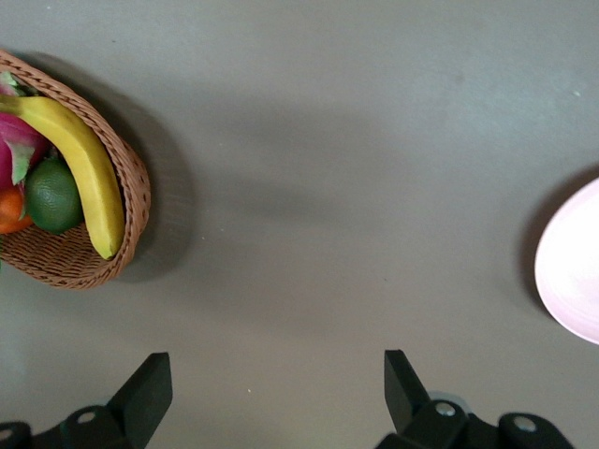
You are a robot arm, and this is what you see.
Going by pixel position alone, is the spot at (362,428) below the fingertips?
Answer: Yes.
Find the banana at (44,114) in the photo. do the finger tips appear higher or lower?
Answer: The finger tips are lower in the photo.
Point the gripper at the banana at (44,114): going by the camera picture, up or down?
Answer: To aim directly at the banana, the end effector must shift, in its own camera frame, up.
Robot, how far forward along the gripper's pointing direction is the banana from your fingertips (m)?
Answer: Counting only the direction the gripper points, the banana is ahead of the jaw tips by 0.228 m.
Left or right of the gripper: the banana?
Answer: To line up with the banana, the gripper must shift left.
